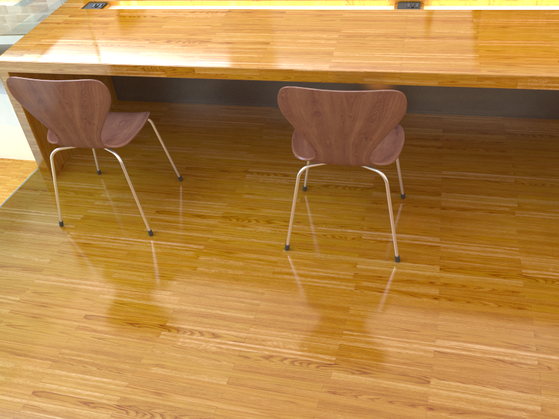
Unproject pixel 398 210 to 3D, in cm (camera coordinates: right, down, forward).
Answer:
(47, 0, 233)

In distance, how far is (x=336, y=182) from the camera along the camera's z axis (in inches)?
98.4

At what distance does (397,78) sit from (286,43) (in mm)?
470

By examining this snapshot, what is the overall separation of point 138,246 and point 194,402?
2.48 ft

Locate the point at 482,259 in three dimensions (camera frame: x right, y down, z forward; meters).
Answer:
(0.73, 0.18, 2.10)

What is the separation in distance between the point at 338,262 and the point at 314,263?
0.09m

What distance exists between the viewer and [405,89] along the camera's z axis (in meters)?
2.79

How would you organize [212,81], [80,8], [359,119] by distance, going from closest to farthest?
[359,119] < [80,8] < [212,81]

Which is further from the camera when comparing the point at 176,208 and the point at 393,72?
the point at 176,208

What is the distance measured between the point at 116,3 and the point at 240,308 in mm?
1599

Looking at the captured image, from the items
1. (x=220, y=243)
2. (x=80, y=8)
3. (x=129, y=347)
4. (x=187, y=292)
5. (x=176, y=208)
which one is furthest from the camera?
(x=80, y=8)

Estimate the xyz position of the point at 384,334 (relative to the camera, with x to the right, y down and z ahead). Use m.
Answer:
(0.34, 0.40, 1.89)

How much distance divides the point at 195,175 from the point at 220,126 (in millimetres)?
404

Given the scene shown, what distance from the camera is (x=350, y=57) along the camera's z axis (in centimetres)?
206

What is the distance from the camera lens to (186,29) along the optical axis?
7.73 ft

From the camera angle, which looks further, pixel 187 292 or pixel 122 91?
pixel 122 91

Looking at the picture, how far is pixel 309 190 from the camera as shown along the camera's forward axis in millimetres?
2468

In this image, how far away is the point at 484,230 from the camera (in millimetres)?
2212

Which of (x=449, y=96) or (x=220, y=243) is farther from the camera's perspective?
(x=449, y=96)

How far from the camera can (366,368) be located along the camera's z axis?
70.7 inches

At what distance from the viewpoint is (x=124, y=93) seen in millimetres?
3154

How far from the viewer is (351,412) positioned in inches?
66.4

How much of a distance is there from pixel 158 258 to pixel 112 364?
1.57ft
